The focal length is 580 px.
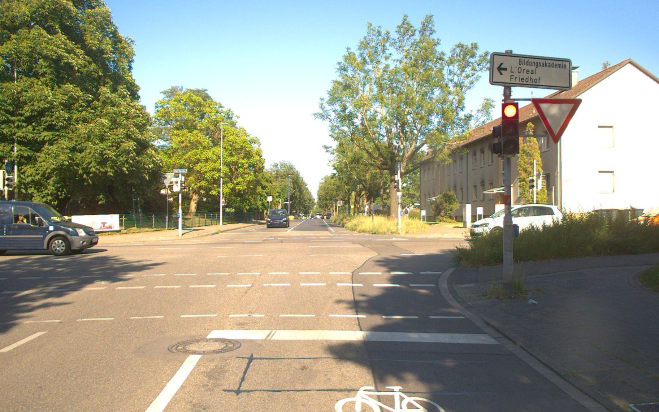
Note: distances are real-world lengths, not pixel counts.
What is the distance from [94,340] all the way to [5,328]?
1.87 meters

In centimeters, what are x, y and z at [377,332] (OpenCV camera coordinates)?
(57, 145, 703)

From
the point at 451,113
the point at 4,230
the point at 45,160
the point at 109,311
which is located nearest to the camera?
the point at 109,311

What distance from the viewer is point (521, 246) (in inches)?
551

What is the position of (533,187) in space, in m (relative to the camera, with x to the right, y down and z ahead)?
(10.38, -0.87, 29.63)

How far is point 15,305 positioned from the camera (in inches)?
384

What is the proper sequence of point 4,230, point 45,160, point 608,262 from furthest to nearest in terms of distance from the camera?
point 45,160
point 4,230
point 608,262

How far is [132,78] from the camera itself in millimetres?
41618

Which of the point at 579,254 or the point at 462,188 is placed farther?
the point at 462,188

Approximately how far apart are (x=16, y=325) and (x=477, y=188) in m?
47.8

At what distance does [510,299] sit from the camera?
30.3 ft

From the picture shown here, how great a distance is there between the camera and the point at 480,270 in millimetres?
12977

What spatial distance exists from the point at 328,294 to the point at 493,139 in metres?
41.4

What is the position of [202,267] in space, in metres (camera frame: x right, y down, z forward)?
(-3.23, 1.49, 14.82)

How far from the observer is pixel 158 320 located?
307 inches

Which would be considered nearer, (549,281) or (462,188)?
(549,281)

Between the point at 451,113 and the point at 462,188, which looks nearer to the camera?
the point at 451,113

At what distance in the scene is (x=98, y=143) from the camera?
1120 inches

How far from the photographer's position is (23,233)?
63.5ft

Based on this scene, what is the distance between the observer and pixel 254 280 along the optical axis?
11987 millimetres

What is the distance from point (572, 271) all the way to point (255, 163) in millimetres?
43286

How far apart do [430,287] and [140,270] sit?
24.6 feet

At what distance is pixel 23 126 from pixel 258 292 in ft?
84.4
